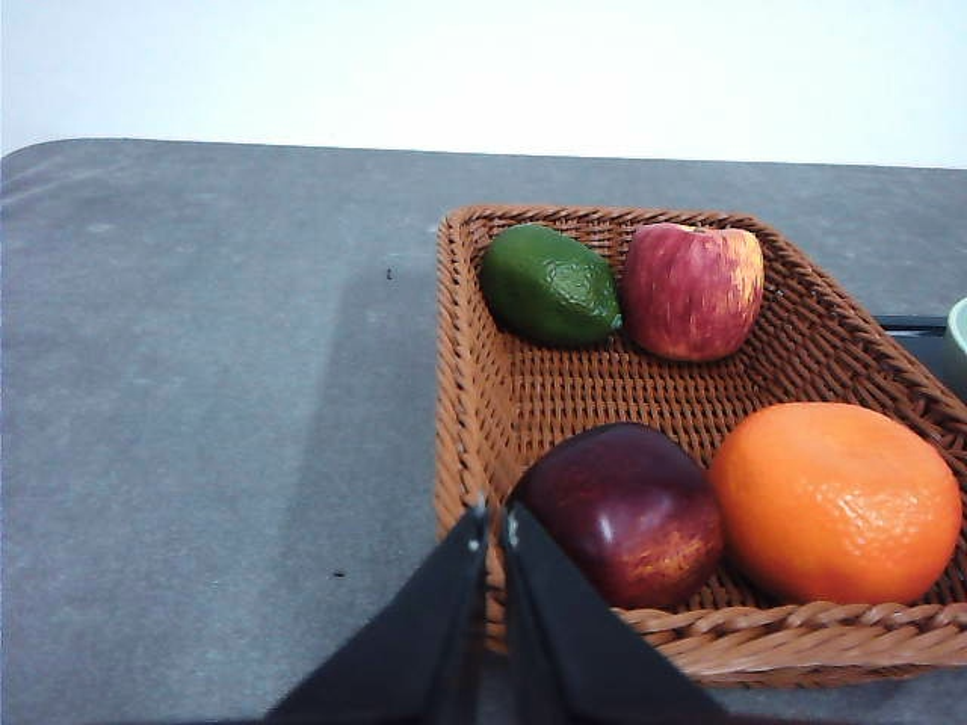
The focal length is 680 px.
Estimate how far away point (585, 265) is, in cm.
35.3
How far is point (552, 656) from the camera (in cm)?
7.9
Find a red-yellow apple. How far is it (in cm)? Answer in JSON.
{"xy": [694, 287], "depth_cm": 33.0}
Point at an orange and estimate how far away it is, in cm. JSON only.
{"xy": [836, 500], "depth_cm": 20.8}
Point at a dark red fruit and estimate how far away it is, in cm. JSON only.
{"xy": [626, 511], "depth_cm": 19.8}
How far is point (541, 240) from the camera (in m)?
0.360
